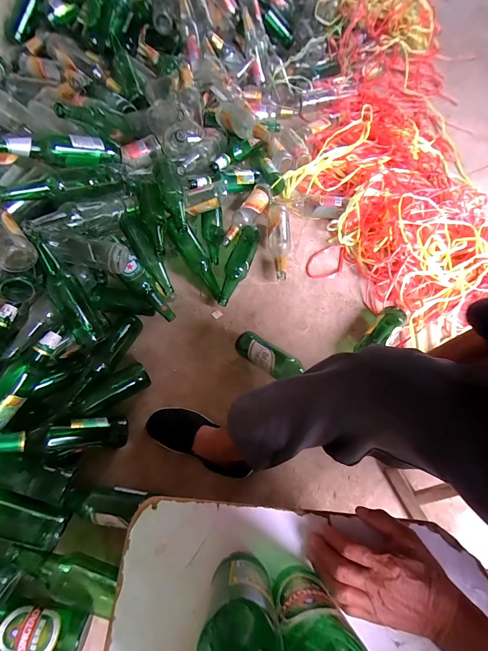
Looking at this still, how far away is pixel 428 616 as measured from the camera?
31.5 cm

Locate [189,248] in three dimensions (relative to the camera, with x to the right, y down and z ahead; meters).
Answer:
(-0.158, -0.222, 0.856)

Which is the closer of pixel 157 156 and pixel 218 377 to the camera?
pixel 218 377

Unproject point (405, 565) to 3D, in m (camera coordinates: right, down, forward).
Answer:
(0.179, 0.265, 0.327)

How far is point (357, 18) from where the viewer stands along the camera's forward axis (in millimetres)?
1224

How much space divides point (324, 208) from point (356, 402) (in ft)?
2.572

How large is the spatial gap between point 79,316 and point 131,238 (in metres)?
0.266

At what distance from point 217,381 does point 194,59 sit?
1.093 metres

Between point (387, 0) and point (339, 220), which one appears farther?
point (387, 0)

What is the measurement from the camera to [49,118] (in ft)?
2.335

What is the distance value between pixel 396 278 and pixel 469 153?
2.386ft

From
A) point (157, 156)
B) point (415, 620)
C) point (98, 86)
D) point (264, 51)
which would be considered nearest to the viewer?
point (415, 620)

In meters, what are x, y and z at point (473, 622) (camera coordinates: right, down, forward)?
(0.236, 0.305, 0.303)

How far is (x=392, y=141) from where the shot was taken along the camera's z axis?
1.083m

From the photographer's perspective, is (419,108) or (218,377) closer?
(218,377)

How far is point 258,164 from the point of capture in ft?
3.369

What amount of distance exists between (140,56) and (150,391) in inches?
45.72

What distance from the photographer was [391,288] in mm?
813

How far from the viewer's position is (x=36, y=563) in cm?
53.4

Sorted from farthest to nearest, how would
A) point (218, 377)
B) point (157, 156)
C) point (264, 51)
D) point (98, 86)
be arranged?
1. point (264, 51)
2. point (98, 86)
3. point (157, 156)
4. point (218, 377)

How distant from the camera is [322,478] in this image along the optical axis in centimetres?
65.1

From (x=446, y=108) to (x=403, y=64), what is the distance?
32.6 centimetres

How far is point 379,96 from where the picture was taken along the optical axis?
1229 millimetres
